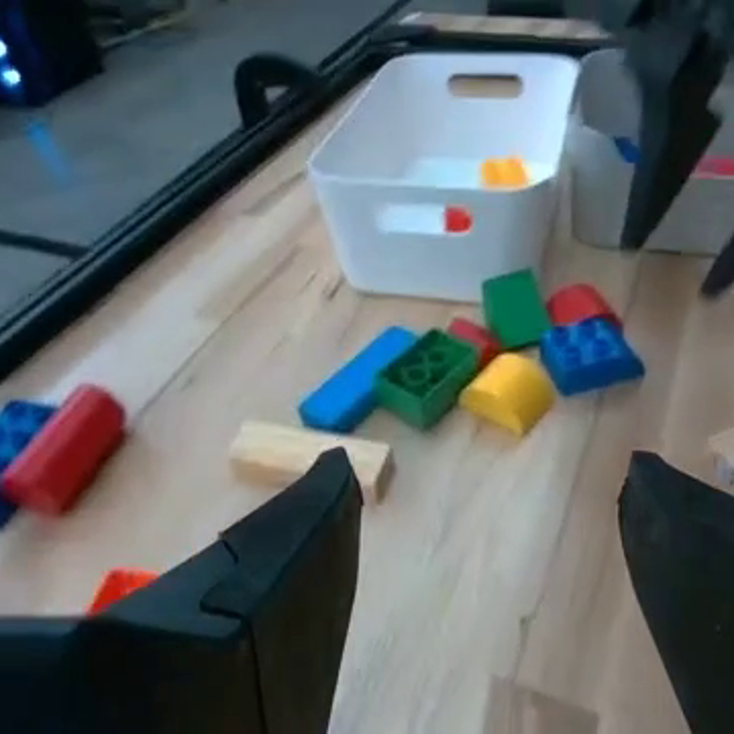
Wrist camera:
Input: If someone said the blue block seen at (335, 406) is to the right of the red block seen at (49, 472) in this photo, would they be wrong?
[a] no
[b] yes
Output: a
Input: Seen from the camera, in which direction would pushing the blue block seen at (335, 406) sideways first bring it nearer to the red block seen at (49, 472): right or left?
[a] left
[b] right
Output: a
